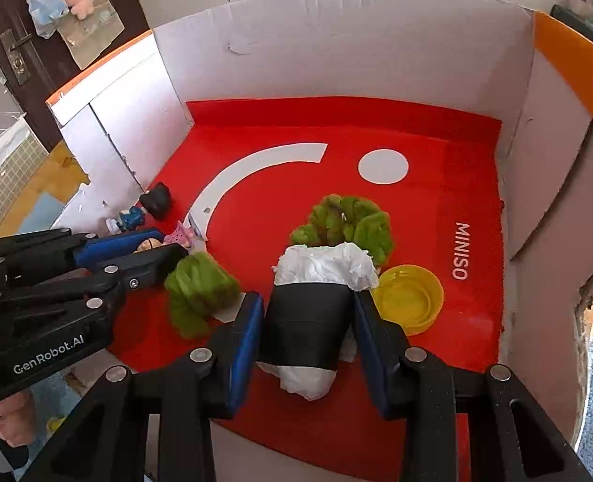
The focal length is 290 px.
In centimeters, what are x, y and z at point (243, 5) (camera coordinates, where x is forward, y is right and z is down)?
(14.7, -3.8, -15.8)

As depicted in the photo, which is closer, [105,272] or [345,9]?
[105,272]

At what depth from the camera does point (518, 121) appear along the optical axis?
0.432ft

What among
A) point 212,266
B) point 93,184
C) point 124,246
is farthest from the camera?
point 93,184

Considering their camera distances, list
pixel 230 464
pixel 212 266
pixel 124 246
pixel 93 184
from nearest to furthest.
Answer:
pixel 230 464 < pixel 212 266 < pixel 124 246 < pixel 93 184

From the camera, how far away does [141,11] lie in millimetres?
992

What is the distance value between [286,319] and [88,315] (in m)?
0.07

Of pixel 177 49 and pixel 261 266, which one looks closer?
pixel 261 266

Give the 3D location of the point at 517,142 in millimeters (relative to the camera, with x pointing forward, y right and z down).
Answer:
(134, 137, -59)

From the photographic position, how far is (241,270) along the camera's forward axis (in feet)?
0.51

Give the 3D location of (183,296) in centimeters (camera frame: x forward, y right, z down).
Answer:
(12.3, -5.1, 2.5)

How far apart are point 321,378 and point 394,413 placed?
3.7 centimetres

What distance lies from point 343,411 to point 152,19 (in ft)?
5.67

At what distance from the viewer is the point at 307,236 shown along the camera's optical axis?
0.438 feet

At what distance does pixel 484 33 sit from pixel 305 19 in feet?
0.36

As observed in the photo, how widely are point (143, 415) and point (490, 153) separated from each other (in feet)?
0.75

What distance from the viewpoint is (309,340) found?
0.10 meters

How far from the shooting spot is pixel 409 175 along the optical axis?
16.6cm

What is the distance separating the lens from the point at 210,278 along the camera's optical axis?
126 mm

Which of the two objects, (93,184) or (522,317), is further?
(93,184)

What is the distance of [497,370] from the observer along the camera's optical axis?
0.203 feet

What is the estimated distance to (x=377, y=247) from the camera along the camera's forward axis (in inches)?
4.96

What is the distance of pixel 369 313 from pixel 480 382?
4.5cm
